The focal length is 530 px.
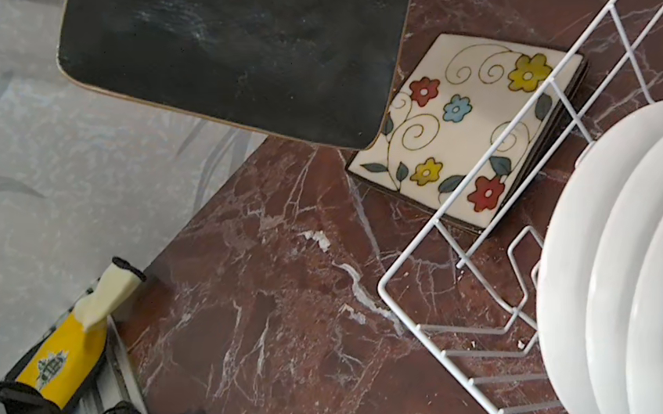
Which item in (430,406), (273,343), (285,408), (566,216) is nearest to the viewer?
(566,216)

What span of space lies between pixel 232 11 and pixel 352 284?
11.39 inches

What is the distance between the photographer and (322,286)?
58.6 cm

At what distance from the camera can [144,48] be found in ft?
1.207

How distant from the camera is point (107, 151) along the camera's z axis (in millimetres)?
771

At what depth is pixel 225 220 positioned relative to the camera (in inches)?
29.36

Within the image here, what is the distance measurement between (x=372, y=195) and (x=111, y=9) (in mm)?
320

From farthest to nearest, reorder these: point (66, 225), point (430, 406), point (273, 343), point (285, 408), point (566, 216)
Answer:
point (66, 225)
point (273, 343)
point (285, 408)
point (430, 406)
point (566, 216)

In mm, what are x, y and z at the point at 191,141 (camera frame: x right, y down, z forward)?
(-186, -92, 813)

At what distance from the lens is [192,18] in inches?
14.44

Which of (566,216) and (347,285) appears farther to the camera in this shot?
(347,285)

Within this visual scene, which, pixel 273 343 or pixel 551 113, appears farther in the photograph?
pixel 273 343

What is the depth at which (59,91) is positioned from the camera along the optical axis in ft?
2.345

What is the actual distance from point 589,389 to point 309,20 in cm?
27.6

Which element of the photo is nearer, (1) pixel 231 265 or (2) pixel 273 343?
(2) pixel 273 343

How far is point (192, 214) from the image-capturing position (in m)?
0.861

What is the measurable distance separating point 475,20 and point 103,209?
1.783ft

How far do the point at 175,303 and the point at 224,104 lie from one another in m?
0.392

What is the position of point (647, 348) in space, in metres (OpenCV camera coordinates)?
(0.141, 0.061, 0.220)

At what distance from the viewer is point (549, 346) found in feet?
0.884

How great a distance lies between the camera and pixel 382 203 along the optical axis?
0.590 metres

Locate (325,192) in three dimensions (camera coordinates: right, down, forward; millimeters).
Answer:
(-2, -18, 656)

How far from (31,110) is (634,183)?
68.7cm
